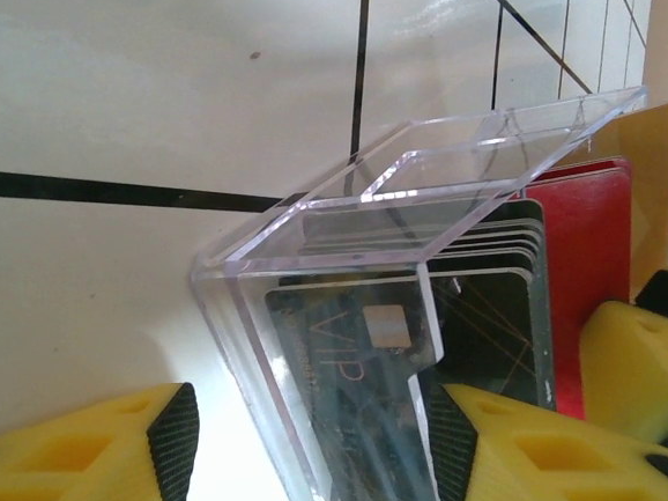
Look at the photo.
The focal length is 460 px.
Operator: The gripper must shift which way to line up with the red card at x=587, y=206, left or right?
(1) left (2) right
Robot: 2
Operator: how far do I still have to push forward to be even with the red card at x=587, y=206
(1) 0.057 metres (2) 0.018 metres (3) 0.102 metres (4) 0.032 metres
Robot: 4
